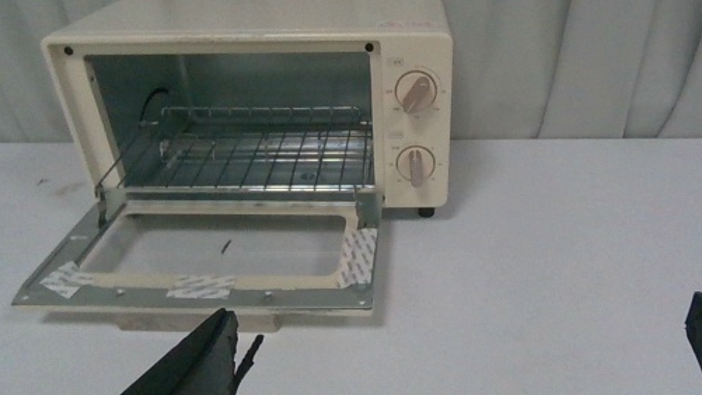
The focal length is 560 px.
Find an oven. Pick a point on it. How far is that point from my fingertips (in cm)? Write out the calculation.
Where the fingertips would meet: at (439, 312), depth ≈ 10.0 cm
Oven: at (250, 125), depth ≈ 69.1 cm
Ahead = object depth − fingertip depth = 69.1 − 10.0 = 59.1 cm
Right of the fingertips ≈ -18.8 cm
Down from the fingertips ≈ -9.9 cm
Straight-line distance = √(ahead² + right² + down²) = √(59.1² + (-18.8)² + (-9.9)²) = 62.8 cm
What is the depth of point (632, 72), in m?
0.675
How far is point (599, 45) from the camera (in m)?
0.657
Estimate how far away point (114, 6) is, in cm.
57.2
